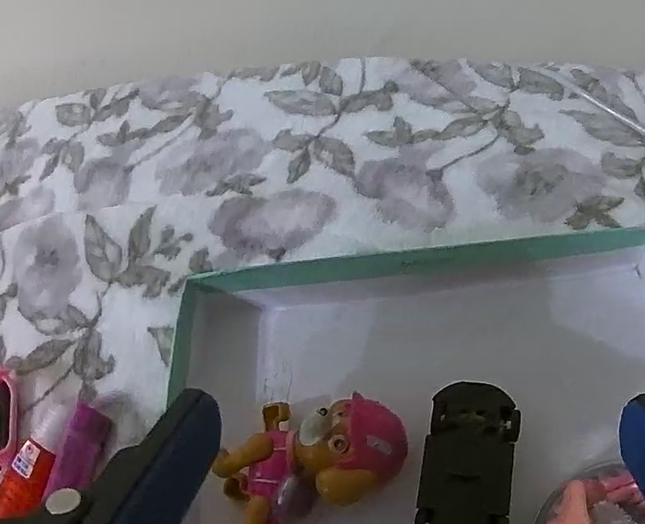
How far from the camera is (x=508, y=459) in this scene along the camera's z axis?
0.171 meters

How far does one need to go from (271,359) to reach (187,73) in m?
0.275

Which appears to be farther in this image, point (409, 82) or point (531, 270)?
point (409, 82)

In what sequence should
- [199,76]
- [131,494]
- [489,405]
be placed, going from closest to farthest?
[131,494] < [489,405] < [199,76]

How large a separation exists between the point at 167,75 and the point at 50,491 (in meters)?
0.331

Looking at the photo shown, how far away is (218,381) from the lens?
238mm

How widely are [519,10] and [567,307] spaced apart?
23.6 cm

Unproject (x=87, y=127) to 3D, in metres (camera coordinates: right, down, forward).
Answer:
(-0.198, -0.107, 0.386)

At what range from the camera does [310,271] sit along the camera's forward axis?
23.9 cm

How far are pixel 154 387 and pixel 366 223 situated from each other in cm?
14.1

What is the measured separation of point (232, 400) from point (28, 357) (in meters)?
0.140

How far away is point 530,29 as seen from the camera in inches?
13.24

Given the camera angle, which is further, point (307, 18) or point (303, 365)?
point (307, 18)

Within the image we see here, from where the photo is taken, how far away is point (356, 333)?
24.0cm

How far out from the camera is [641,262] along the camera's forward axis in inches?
8.78

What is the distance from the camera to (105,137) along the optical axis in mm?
370

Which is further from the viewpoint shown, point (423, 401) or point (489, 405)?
point (423, 401)

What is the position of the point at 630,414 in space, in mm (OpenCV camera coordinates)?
(66, 35, 95)

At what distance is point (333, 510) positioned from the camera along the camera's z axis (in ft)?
0.639

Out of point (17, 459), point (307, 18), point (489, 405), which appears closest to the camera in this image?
point (489, 405)

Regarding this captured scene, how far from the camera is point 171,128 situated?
14.19 inches

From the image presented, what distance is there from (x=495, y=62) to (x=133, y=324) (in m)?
0.303

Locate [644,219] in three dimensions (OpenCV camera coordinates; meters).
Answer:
(0.179, -0.023, 0.247)
